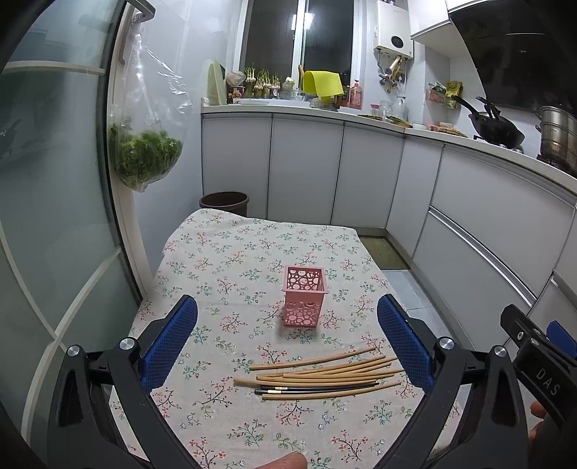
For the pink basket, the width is 2.6 inches.
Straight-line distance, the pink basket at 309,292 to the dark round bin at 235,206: 28.7 inches.
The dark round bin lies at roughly 39.3 inches from the camera.
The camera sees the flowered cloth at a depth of 23.3 inches.
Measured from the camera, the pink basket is 14.5 inches away.
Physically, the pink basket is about 4.7 inches in length.
